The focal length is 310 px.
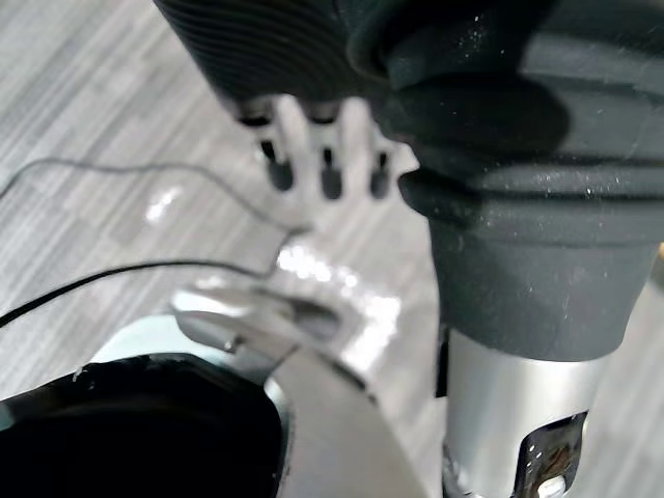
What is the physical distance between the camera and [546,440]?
83mm

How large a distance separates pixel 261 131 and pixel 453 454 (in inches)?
5.55

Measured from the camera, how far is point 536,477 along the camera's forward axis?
0.291 feet

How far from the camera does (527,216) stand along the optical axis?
0.06 m

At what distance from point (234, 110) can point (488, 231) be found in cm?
9.4

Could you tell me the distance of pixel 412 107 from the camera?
0.225ft

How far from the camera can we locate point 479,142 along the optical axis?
0.06m

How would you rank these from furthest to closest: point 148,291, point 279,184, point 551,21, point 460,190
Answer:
point 148,291 > point 279,184 > point 460,190 > point 551,21

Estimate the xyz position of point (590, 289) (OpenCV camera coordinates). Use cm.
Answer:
(5.1, 0.6, 6.5)

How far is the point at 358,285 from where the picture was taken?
590 millimetres

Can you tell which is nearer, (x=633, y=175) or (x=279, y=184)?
(x=633, y=175)

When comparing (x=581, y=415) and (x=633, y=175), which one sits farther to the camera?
(x=581, y=415)

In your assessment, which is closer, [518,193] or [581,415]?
[518,193]

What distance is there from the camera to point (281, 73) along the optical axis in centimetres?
8.9

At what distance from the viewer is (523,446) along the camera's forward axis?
85 millimetres

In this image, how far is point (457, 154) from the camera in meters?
0.07

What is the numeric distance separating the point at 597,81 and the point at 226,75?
0.09 metres

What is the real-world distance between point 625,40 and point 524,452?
0.09 m

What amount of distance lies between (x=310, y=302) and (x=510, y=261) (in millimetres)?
532

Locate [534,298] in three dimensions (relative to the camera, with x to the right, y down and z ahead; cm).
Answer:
(4.1, 0.9, 6.8)

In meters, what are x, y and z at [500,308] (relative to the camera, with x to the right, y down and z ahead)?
(0.037, 0.012, 0.073)

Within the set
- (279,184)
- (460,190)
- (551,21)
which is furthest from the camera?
(279,184)

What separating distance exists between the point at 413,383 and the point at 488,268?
0.57 meters
